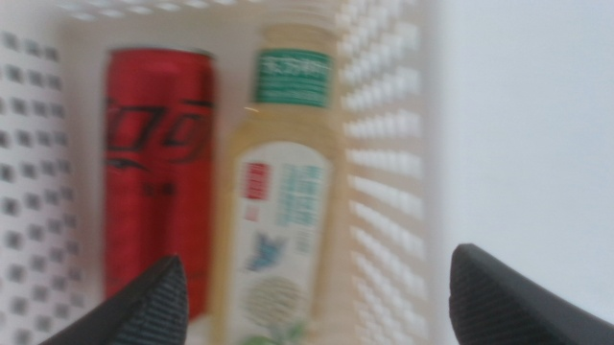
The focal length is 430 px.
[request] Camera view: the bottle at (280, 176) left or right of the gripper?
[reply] left
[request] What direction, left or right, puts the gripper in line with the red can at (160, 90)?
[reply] left
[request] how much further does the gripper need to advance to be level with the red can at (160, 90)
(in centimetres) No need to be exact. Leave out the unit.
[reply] 11
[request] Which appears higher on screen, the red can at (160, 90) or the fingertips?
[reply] the red can at (160, 90)
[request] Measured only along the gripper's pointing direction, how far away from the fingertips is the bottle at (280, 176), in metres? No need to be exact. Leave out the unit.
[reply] 0.08
